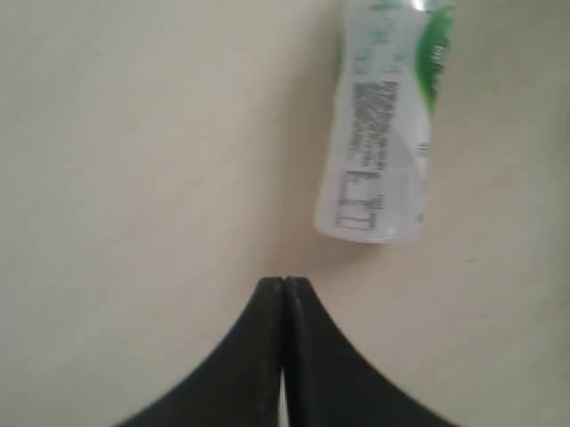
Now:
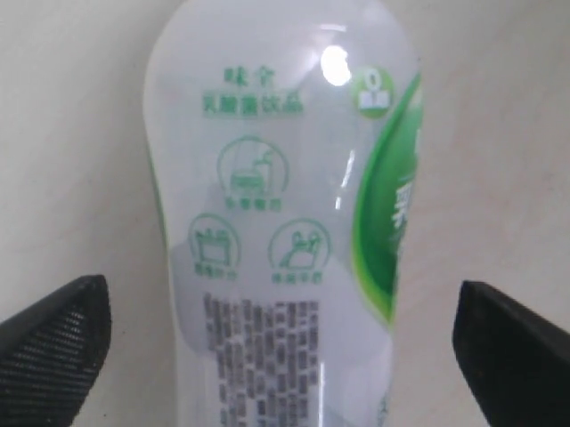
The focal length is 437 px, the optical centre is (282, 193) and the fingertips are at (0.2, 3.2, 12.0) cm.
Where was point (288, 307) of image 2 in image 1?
[386, 83]
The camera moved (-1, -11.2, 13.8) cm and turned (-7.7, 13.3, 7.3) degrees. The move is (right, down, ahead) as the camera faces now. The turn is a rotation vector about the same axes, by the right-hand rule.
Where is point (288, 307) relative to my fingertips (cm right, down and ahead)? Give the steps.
Match in image 1: (386, 83)
Lens distortion: small
Corrected for the turn = (386, 83) rotated by (7.7, -13.3, -7.3) degrees = (266, 15)
Shift in y = 15 - 307 = -292 px
Pixels from centre = 15 - 193 = -178 px
Depth = (focal length * move down - pixels from centre * move ahead) / shift = (437 * (-11.2) - (-178) * 13.8) / (-292) = (-4894.4 - (-2456.4)) / (-292) = -2438 / (-292) = 8.3 cm
Right of the camera = (x - centre x) * depth / focal length = (288 - 282) * 8.3 / 437 = 0.1 cm
Down from the camera = (y - centre y) * depth / focal length = (307 - 193) * 8.3 / 437 = 2.2 cm
From the fingertips = (right, down, depth) - fingertips = (0.1, 2.2, 8.3) - (0.2, 3.2, 12.0) = (-0.1, -1.0, -3.7) cm
Would the fingertips close on that exact spot? no
